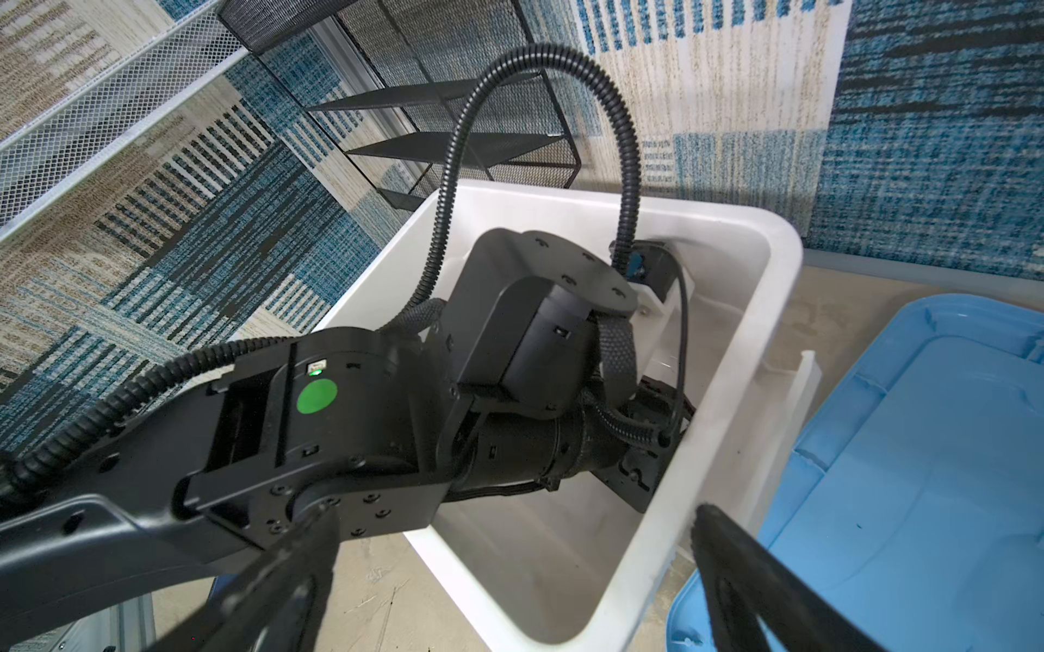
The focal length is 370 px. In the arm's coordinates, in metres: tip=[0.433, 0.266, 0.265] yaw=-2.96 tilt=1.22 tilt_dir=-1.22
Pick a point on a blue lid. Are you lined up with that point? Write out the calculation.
Blue lid: at (904, 521)
Spot straight below the gripper: (656, 615)
Offset right in the image ≈ 0.162 m
Offset up in the image ≈ 0.037 m
Image right, in the arm's axes = (cos(yaw), sin(yaw)) = (cos(-2.96), sin(-2.96)) = (-0.984, -0.181)
Image up, in the arm's axes = (-sin(yaw), cos(yaw)) = (0.181, -0.984)
Move = offset right · image right + offset up · image up = 0.162 · (-0.984, -0.181) + 0.037 · (0.181, -0.984) = (-0.153, -0.066) m
Goal = tip + move = (0.433, 0.266) + (-0.153, -0.066) = (0.280, 0.200) m
Length of the move = √((-0.153)² + (-0.066)²) = 0.167 m
Lined up (within 0.02 m)? 0.167 ≥ 0.02, so no
